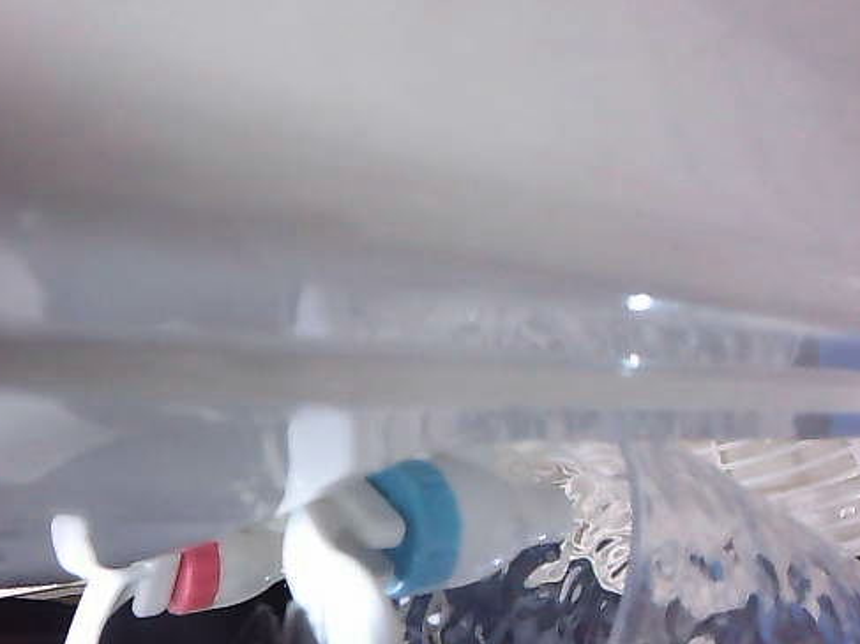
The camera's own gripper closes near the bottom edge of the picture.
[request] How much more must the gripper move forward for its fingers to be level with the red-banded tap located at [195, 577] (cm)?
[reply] 8.8 centimeters
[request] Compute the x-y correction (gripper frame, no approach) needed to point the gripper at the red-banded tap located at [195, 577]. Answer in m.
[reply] 0.036 meters to the left, 0.100 meters down
